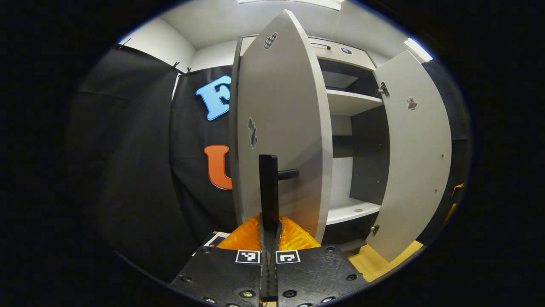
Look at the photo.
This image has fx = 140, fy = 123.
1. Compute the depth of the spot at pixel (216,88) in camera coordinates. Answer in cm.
approximately 75.4 cm
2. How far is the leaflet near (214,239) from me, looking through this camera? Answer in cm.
approximately 51.2 cm
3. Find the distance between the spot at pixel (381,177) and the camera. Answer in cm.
approximately 37.3 cm
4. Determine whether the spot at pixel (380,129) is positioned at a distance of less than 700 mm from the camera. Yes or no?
yes
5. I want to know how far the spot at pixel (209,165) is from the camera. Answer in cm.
approximately 76.9 cm
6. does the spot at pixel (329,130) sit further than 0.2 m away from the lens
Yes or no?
no
